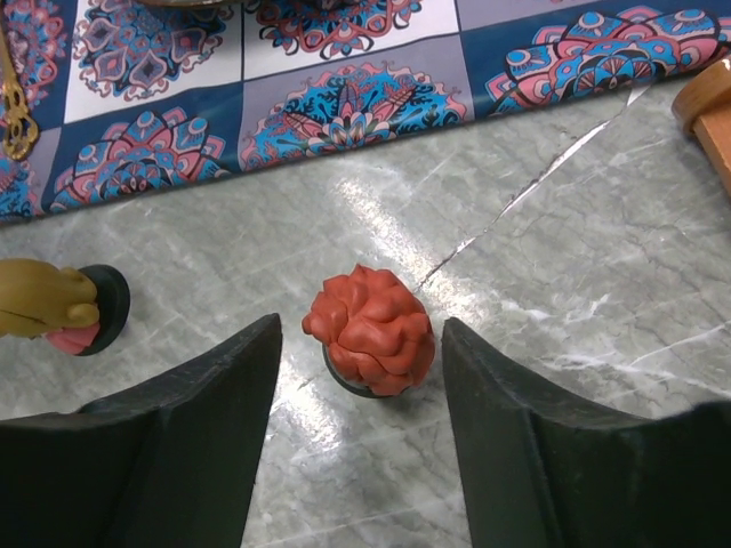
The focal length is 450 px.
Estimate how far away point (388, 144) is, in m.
0.214
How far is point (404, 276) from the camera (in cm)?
19.6
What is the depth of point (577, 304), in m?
0.178
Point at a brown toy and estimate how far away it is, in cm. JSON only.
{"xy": [371, 325], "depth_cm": 13.8}
